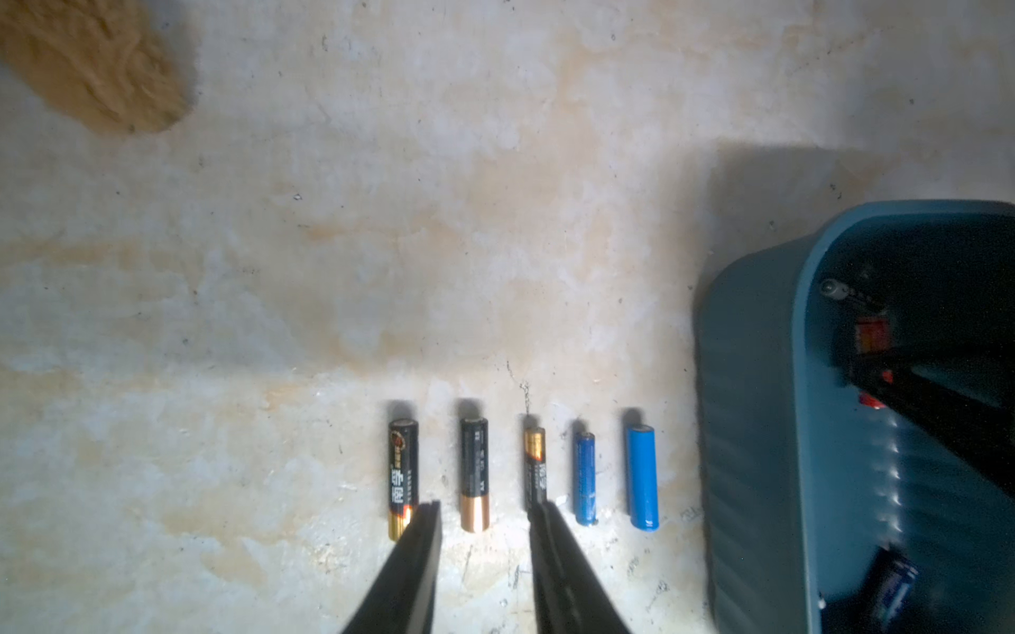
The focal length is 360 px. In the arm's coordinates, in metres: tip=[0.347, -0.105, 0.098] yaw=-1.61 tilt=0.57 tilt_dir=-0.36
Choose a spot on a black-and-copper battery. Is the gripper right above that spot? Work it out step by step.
Black-and-copper battery: pixel (474, 477)
Where the gripper would land: (466, 445)
Offset right in the picture ≈ 0.005 m
Offset up in the picture ≈ -0.014 m
Picture right, in the arm's axes = (cos(yaw), sin(yaw)) = (cos(-1.61), sin(-1.61)) = (-0.039, -0.999)
Picture up, in the arm's axes = (-sin(yaw), cos(yaw)) = (0.999, -0.039)
Move = offset right × picture right + offset up × picture up = 0.005 × (-0.039, -0.999) + (-0.014) × (0.999, -0.039) = (-0.014, -0.004) m
Goal = tip + move = (0.347, -0.105) + (-0.014, -0.004) = (0.333, -0.109) m
Length of the move = √((-0.014)² + (-0.004)²) = 0.015 m
Lined up (within 0.02 m)? 0.015 < 0.02, so yes
